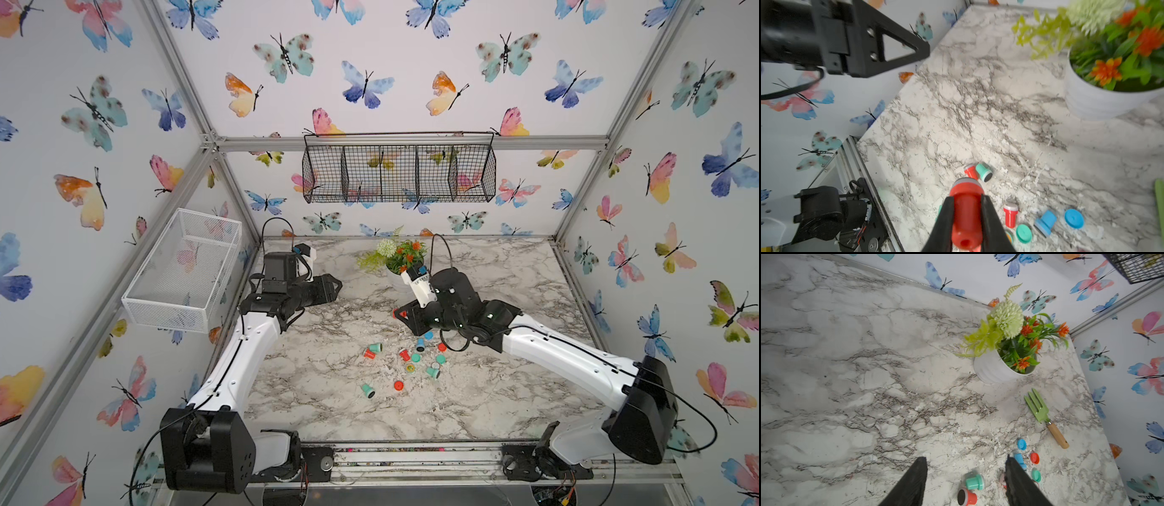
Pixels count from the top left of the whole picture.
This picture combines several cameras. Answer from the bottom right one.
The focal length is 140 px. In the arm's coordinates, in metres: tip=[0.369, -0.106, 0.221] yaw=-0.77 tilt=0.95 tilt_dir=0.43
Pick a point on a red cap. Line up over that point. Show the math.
Red cap: pixel (1034, 458)
Where the gripper would land: (915, 451)
Offset right in the picture ≈ 0.319 m
Offset up in the picture ≈ -0.023 m
Picture right, in the arm's axes = (cos(yaw), sin(yaw)) = (cos(-0.77), sin(-0.77)) = (0.718, -0.696)
Picture up, in the arm's axes = (-sin(yaw), cos(yaw)) = (0.696, 0.718)
Move = offset right × picture right + offset up × picture up = 0.319 × (0.718, -0.696) + (-0.023) × (0.696, 0.718) = (0.213, -0.239) m
New position = tip + move = (0.369, -0.106) + (0.213, -0.239) = (0.582, -0.345) m
Distance to move = √(0.213² + (-0.239)²) = 0.320 m
Lined up before moving (within 0.02 m)? 0.320 ≥ 0.02, so no
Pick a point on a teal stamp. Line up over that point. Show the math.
Teal stamp: pixel (974, 481)
Where the gripper would land: (915, 451)
Offset right in the picture ≈ 0.117 m
Offset up in the picture ≈ -0.055 m
Picture right, in the arm's axes = (cos(yaw), sin(yaw)) = (cos(-0.77), sin(-0.77)) = (0.718, -0.696)
Picture up, in the arm's axes = (-sin(yaw), cos(yaw)) = (0.696, 0.718)
Move = offset right × picture right + offset up × picture up = 0.117 × (0.718, -0.696) + (-0.055) × (0.696, 0.718) = (0.046, -0.121) m
New position = tip + move = (0.369, -0.106) + (0.046, -0.121) = (0.415, -0.227) m
Distance to move = √(0.046² + (-0.121)²) = 0.129 m
Lined up before moving (within 0.02 m)? 0.129 ≥ 0.02, so no
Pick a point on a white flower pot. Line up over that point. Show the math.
White flower pot: pixel (992, 369)
Where the gripper would land: (915, 451)
Offset right in the picture ≈ 0.130 m
Offset up in the picture ≈ 0.151 m
Picture right, in the arm's axes = (cos(yaw), sin(yaw)) = (cos(-0.77), sin(-0.77)) = (0.718, -0.696)
Picture up, in the arm's axes = (-sin(yaw), cos(yaw)) = (0.696, 0.718)
Move = offset right × picture right + offset up × picture up = 0.130 × (0.718, -0.696) + 0.151 × (0.696, 0.718) = (0.198, 0.018) m
New position = tip + move = (0.369, -0.106) + (0.198, 0.018) = (0.567, -0.088) m
Distance to move = √(0.198² + 0.018²) = 0.199 m
Lined up before moving (within 0.02 m)? 0.199 ≥ 0.02, so no
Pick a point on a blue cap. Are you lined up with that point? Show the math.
Blue cap: pixel (1021, 444)
Where the gripper would land: (915, 451)
Offset right in the picture ≈ 0.275 m
Offset up in the picture ≈ 0.010 m
Picture right, in the arm's axes = (cos(yaw), sin(yaw)) = (cos(-0.77), sin(-0.77)) = (0.718, -0.696)
Picture up, in the arm's axes = (-sin(yaw), cos(yaw)) = (0.696, 0.718)
Move = offset right × picture right + offset up × picture up = 0.275 × (0.718, -0.696) + 0.010 × (0.696, 0.718) = (0.204, -0.184) m
New position = tip + move = (0.369, -0.106) + (0.204, -0.184) = (0.573, -0.290) m
Distance to move = √(0.204² + (-0.184)²) = 0.275 m
Lined up (within 0.02 m)? 0.275 ≥ 0.02, so no
